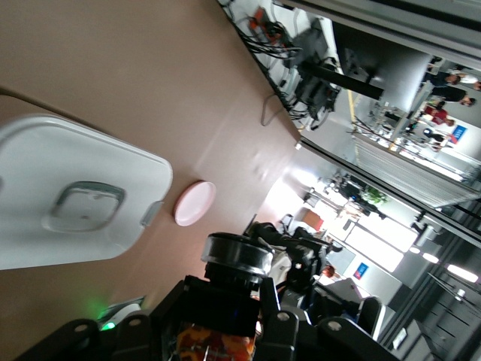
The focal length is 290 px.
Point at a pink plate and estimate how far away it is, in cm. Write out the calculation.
Pixel: (196, 199)
Edge pixels: (178, 224), (209, 182)
Size in pixels = sqrt((209 - 178)^2 + (224 - 182)^2) = 52 px
True size: about 18.3 cm
Depth = focal length * true size / size in pixels = 290 * 18.3 / 52 = 102.1 cm
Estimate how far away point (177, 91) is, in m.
0.71
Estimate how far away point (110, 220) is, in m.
0.53
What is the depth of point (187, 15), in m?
0.62
